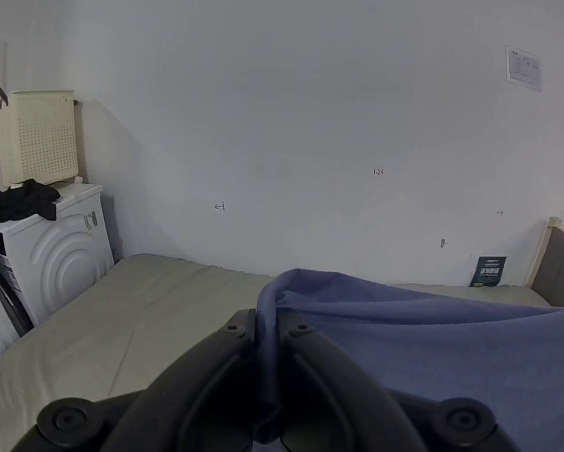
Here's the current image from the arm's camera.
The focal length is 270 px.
Tell me if pixel <374, 221> is nearer to the camera than 800 mm. Answer: No
Out of pixel <260, 22> and pixel <52, 176>, which one is the farther away? Reply in plain English. Answer: Pixel <52, 176> is further.
I need to know if pixel <471, 251> is closer than 2000 mm to the camera. Answer: Yes
